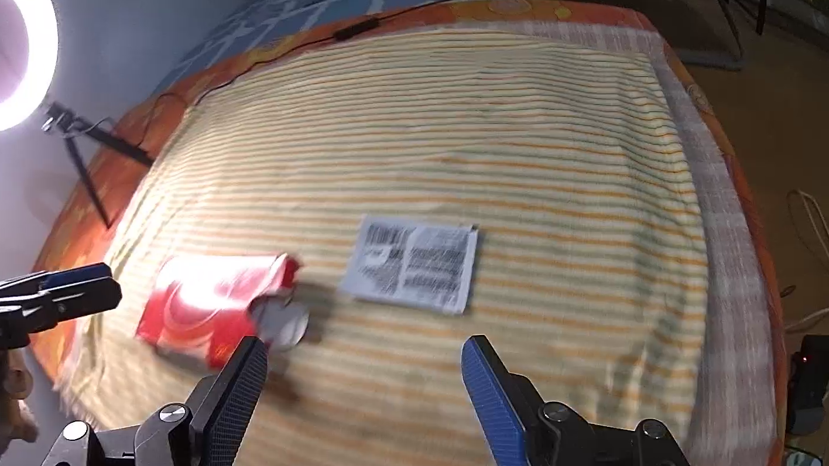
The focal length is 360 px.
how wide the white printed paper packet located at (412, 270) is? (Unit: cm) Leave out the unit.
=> 7.9
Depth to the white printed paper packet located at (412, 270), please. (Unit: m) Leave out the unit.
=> 0.219
